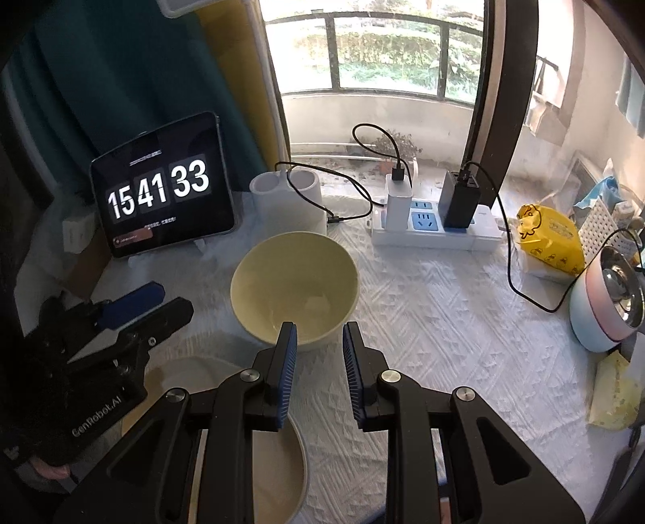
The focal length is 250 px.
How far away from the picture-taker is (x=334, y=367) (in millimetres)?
232

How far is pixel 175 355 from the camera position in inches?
9.58

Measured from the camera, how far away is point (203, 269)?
31.4 cm

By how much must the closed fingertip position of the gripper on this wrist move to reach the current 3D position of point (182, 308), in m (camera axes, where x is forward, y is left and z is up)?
(0.011, 0.089, 0.008)

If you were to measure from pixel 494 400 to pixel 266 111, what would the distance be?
424 mm

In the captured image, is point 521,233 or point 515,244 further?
point 515,244

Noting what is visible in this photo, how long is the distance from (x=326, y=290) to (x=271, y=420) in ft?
0.678

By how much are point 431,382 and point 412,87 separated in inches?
52.96

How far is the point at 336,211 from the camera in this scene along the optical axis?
35.2cm

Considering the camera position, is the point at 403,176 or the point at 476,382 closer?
the point at 476,382

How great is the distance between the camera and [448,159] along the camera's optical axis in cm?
123.0

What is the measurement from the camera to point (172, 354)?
24.4cm

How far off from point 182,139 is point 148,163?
6.5 centimetres

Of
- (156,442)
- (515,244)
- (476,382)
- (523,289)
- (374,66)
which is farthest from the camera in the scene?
(374,66)

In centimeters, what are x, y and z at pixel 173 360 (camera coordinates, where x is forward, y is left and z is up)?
(19.9, 14.2, -9.5)

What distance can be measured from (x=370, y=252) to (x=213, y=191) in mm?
226

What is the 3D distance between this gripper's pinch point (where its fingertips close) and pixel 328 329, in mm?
128

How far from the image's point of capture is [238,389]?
2.78 inches

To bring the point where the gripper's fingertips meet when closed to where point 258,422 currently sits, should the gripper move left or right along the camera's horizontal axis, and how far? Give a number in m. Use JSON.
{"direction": "left", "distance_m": 0.020}

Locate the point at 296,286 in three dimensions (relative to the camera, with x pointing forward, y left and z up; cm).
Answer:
(27.8, 2.6, -2.6)

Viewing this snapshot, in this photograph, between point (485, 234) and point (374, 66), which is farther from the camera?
point (374, 66)

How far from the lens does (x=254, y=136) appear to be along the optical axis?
296mm

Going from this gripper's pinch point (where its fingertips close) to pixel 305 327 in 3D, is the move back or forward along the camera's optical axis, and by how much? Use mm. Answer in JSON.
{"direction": "forward", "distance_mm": 129}

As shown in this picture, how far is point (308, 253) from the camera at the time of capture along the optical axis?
0.258 m

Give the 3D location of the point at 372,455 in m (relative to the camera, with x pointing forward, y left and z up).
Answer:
(0.174, -0.048, -0.176)

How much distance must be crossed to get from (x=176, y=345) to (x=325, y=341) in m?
0.187

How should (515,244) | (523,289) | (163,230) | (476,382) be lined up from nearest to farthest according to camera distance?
1. (476,382)
2. (523,289)
3. (515,244)
4. (163,230)
